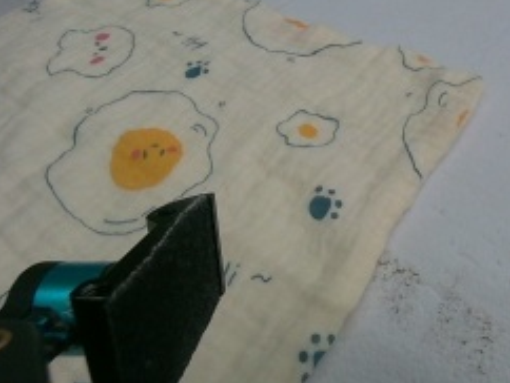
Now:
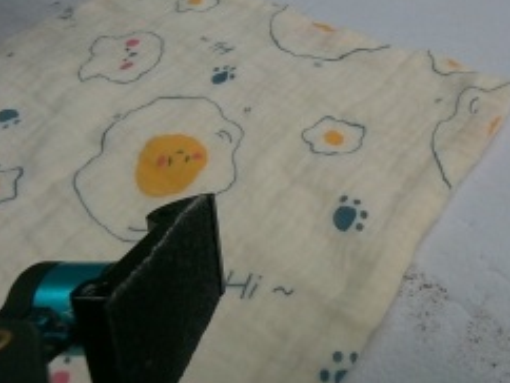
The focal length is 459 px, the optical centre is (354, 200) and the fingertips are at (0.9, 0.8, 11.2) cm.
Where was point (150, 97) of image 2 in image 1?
[123, 92]
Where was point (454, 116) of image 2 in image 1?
[424, 110]
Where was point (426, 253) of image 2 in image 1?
[399, 240]
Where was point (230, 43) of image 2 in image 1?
[203, 38]
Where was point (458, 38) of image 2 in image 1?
[427, 35]
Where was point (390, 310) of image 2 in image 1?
[365, 294]
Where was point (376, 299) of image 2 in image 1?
[351, 284]
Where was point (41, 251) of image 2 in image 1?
[14, 245]
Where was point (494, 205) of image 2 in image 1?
[462, 193]
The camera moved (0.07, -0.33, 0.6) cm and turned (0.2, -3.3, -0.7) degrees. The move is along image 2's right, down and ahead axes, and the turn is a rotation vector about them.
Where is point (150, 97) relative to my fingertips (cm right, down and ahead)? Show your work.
Match in image 1: (123, 92)
Lens distortion: small
Without the rotation = (123, 92) rotated by (-0.2, 3.3, 0.7) degrees = (157, 94)
Disparity in x = 157 − 150 = 7 px, too small to triangulate
Estimated depth ≈ 24.1 cm
Right of the camera = (x − centre x) × depth / focal length = (150 − 354) × 24.1 / 459 = -10.7 cm
Down from the camera = (y − centre y) × depth / focal length = (97 − 200) × 24.1 / 459 = -5.4 cm
Offset = (right, down, depth) − fingertips = (-10.7, -5.4, 24.1) − (0.9, 0.8, 11.2) = (-11.6, -6.2, 12.9) cm
If I closed now, would that point be between the fingertips? no
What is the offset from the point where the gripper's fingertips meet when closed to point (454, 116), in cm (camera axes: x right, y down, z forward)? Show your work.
Match in image 1: (424, 110)
Lens distortion: small
Without the rotation = (424, 110) rotated by (-0.2, 3.3, 0.7) degrees = (452, 112)
Disparity in y = 112 − 116 = -4 px, too small to triangulate
Estimated depth ≈ 22.0 cm
Right of the camera = (x − centre x) × depth / focal length = (454 − 354) × 22.0 / 459 = 4.8 cm
Down from the camera = (y − centre y) × depth / focal length = (116 − 200) × 22.0 / 459 = -4.0 cm
Offset = (right, down, depth) − fingertips = (4.8, -4.0, 22.0) − (0.9, 0.8, 11.2) = (3.9, -4.8, 10.8) cm
If I closed now, would that point be between the fingertips? no
